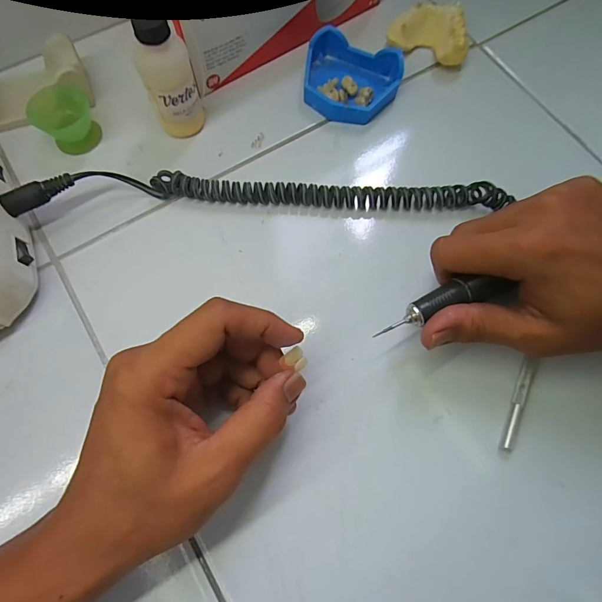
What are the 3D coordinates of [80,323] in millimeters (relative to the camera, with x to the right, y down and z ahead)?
(-150, 15, 263)

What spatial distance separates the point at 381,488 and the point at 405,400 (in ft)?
0.179

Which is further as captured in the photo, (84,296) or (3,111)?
(3,111)

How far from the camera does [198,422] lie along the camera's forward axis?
0.192 m

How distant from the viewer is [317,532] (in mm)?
225

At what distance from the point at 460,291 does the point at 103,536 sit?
0.221 m

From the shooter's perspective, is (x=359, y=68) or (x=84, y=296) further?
(x=359, y=68)

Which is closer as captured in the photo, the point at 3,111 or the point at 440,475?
the point at 440,475

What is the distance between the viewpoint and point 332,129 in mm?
320

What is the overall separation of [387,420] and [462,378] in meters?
0.058

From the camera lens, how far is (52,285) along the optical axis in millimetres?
271

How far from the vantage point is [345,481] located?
23.4 centimetres

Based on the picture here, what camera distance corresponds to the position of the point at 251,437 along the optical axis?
0.608 ft

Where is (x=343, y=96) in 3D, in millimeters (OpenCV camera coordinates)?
(35, -168, 317)

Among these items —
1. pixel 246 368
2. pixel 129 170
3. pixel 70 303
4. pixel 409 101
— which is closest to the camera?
pixel 246 368

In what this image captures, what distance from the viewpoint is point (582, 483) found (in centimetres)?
23.7

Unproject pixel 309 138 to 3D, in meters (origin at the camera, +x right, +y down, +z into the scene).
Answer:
(0.007, -0.133, 0.314)

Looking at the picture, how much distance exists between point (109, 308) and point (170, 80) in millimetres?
163

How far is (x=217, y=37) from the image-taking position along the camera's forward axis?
0.312m

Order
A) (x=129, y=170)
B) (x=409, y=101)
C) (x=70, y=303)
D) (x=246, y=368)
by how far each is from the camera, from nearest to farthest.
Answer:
(x=246, y=368), (x=70, y=303), (x=129, y=170), (x=409, y=101)

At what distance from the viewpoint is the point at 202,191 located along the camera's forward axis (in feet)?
0.930

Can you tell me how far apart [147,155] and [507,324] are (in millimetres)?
285

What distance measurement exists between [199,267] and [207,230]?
0.096 ft
